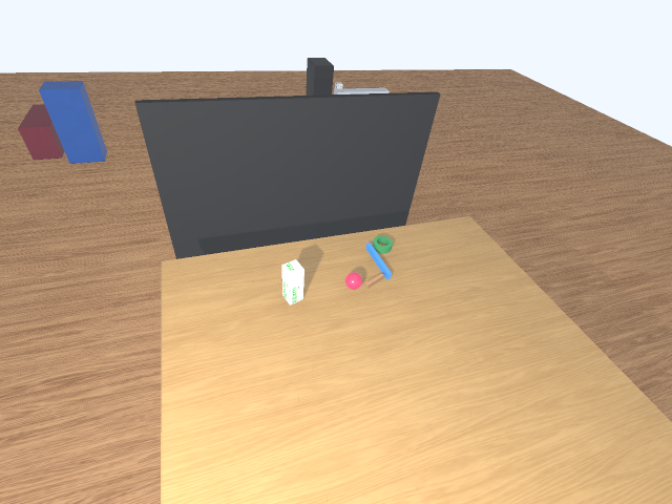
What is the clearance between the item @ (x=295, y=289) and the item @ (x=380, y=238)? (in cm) around 24.7 centimetres
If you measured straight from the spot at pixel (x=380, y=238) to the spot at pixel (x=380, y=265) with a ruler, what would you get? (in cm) around 10.0 centimetres
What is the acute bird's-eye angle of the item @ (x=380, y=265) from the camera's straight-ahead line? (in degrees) around 26°
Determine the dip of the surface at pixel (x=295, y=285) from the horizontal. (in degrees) around 90°
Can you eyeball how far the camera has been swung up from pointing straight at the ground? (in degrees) around 49°
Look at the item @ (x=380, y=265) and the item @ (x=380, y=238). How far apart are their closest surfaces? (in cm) around 0.9 centimetres
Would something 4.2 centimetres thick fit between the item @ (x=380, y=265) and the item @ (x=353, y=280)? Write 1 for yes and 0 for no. 1
